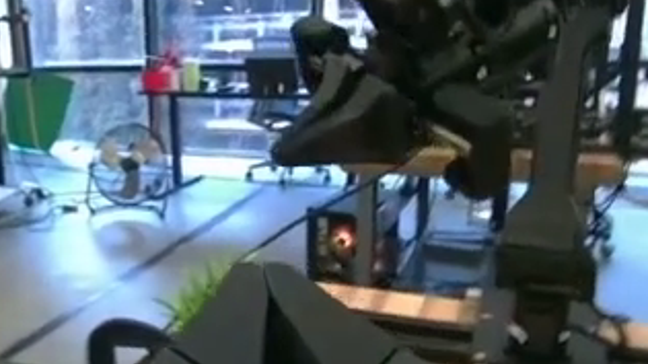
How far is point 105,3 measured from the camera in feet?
16.736

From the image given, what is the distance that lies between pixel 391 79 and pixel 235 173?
186.96 inches

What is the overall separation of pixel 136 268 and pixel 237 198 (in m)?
1.453

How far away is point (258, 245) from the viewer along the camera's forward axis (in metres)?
3.810

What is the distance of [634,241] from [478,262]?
110.1 centimetres

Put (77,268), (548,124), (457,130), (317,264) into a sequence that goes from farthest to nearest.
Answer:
(77,268)
(317,264)
(548,124)
(457,130)

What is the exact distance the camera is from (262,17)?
4.990 meters

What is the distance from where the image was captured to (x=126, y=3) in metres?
5.086

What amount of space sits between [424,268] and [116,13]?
339.5 centimetres

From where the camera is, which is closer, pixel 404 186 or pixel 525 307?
pixel 525 307

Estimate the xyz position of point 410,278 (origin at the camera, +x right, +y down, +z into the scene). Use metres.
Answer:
(0.352, 0.411, 2.944)

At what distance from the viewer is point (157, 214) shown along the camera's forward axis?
4.393 m

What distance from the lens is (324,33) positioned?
476 mm

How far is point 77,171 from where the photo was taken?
515.6 cm

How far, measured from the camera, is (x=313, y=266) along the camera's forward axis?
2904 millimetres

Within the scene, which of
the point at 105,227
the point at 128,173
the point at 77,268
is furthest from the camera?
the point at 128,173

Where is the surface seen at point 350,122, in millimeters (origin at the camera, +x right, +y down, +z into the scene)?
(15, -37, 418)

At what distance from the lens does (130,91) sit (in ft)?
16.660

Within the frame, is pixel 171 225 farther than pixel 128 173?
No

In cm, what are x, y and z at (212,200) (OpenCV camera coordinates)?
(-80.9, 13.4, 476.7)

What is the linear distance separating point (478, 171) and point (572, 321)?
44.9cm

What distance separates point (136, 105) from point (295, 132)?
4.922 meters

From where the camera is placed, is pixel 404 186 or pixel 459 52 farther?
pixel 404 186
